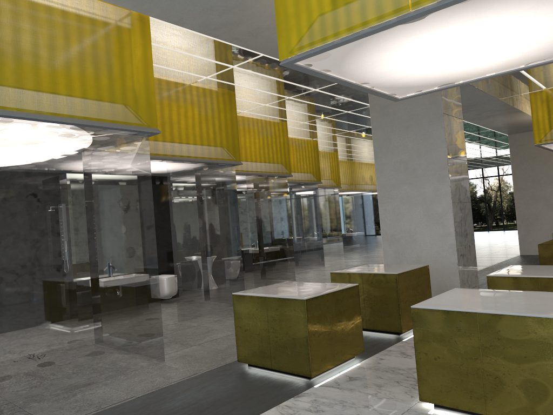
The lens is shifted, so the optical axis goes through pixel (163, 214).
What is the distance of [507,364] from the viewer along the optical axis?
14.9 feet

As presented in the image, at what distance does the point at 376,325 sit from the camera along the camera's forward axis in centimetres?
849

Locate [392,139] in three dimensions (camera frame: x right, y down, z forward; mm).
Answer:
(5514, -1804, 11116)

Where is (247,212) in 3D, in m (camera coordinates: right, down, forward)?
(3.85, -0.11, 21.37)

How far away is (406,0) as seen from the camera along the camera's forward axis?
4.56 meters

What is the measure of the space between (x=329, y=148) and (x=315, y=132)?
5.58 m

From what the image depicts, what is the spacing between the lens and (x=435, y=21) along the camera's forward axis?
187 inches

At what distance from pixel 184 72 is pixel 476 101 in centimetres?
923

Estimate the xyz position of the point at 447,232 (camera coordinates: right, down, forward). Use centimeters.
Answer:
(633, 39, 1029)

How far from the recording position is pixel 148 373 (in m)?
7.17

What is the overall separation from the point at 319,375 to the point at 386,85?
14.5ft

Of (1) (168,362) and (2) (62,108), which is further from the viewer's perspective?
(1) (168,362)

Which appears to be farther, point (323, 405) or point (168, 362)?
point (168, 362)

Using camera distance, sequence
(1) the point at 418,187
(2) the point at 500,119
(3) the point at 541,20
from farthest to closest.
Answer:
(2) the point at 500,119 > (1) the point at 418,187 > (3) the point at 541,20

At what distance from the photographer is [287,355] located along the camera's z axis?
643 centimetres

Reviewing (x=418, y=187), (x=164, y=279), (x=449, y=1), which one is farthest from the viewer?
(x=164, y=279)

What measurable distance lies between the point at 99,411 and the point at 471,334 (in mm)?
4282

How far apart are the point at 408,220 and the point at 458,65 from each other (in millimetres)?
5417

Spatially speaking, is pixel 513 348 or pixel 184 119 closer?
pixel 513 348

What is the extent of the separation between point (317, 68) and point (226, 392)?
174 inches

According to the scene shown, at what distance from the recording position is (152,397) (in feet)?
20.0

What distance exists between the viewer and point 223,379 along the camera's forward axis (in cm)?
666

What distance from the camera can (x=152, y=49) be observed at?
9.41 metres
